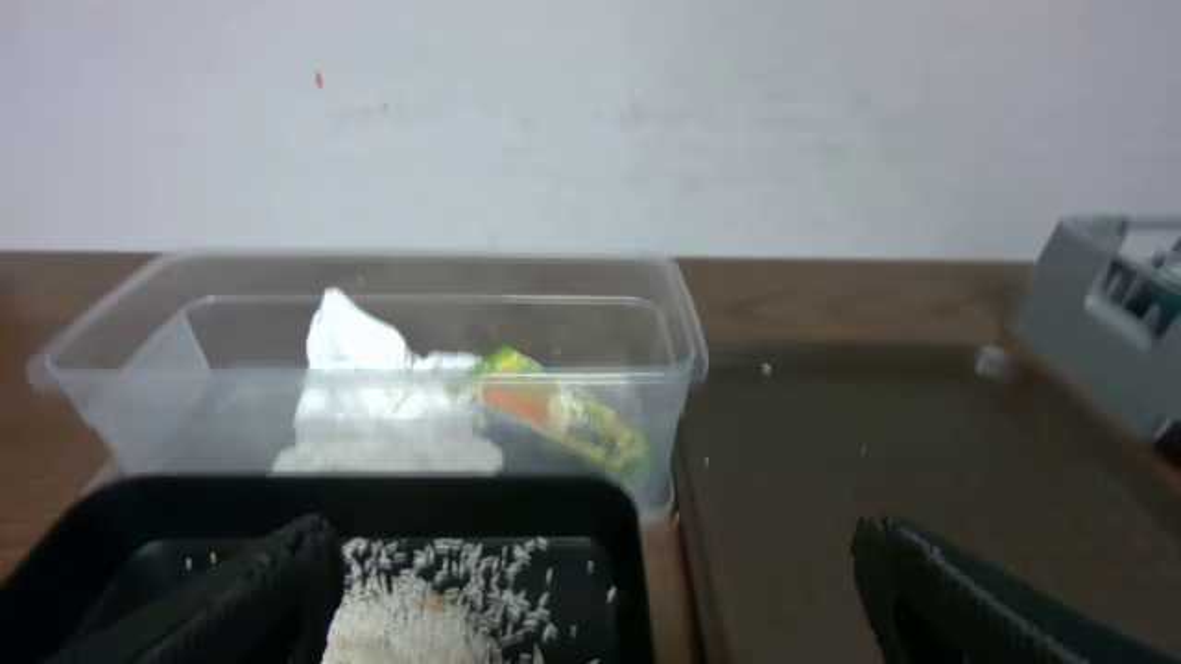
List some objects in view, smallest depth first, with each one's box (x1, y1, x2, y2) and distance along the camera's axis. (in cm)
1. white plastic bag: [273, 288, 504, 472], 29.0 cm
2. white rice: [321, 539, 559, 664], 29.2 cm
3. colorful food packet: [476, 345, 651, 483], 30.1 cm
4. black plastic tray: [0, 478, 651, 664], 30.3 cm
5. clear plastic container: [30, 253, 707, 515], 38.8 cm
6. dark brown tray: [675, 345, 1181, 662], 38.9 cm
7. gray metal device: [1008, 218, 1181, 441], 44.7 cm

